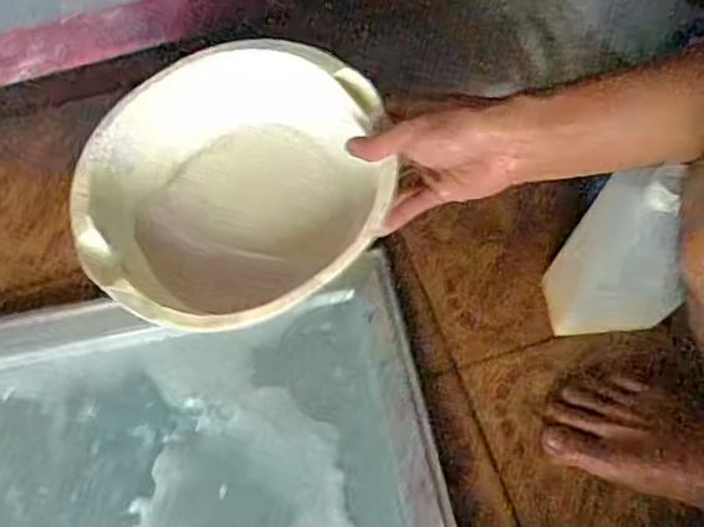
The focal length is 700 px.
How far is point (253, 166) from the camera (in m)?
0.518
